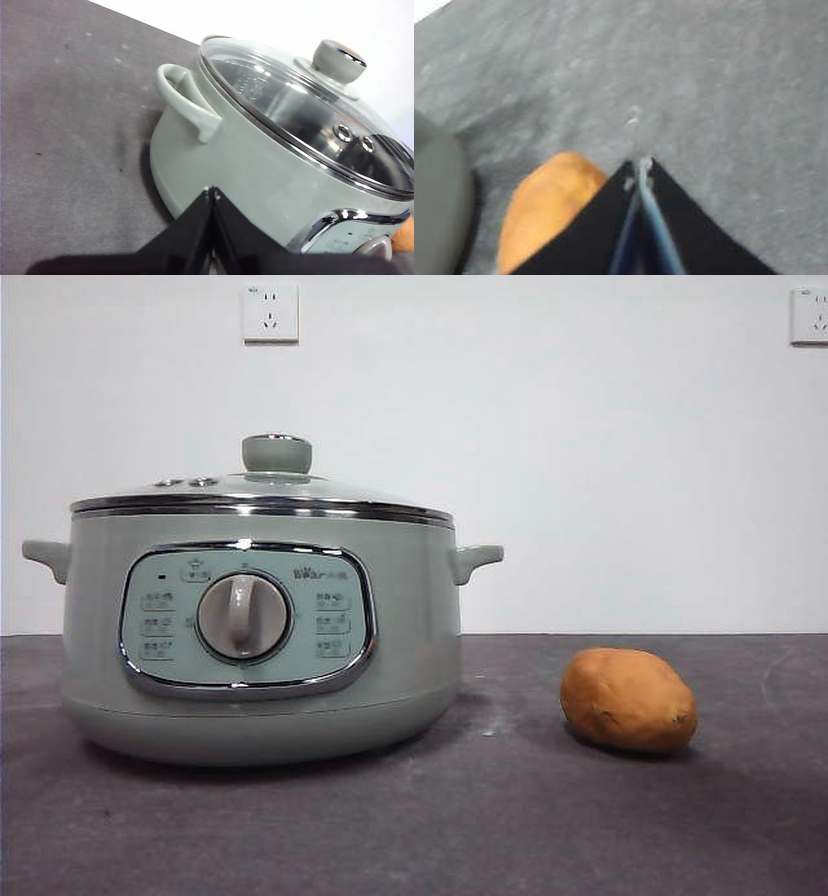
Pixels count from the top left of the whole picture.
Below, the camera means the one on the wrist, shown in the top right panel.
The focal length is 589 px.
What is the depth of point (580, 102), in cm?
44.1
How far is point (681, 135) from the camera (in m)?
0.343
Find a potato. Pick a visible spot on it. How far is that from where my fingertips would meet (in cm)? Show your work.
Where the fingertips would meet: pixel (640, 175), depth: about 13.4 cm
Potato: pixel (545, 212), depth: about 26.9 cm
Ahead = object depth - fingertip depth = 26.9 - 13.4 = 13.5 cm
Right of the fingertips: about -4.3 cm
Down from the fingertips: about 4.3 cm
Straight-line distance = sqrt(ahead^2 + right^2 + down^2) = sqrt(13.5^2 + (-4.3)^2 + 4.3^2) = 14.8 cm
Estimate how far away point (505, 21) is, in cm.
68.0
